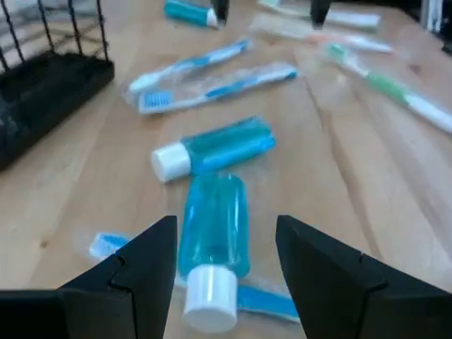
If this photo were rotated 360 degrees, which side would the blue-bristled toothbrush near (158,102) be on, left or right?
left
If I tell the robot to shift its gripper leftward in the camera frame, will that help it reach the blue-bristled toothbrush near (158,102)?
yes
